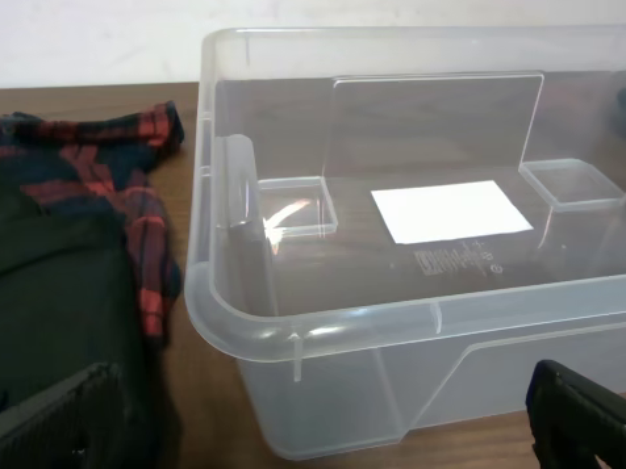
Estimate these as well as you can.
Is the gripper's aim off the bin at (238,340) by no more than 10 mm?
No.

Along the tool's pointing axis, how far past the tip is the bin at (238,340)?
33 mm.

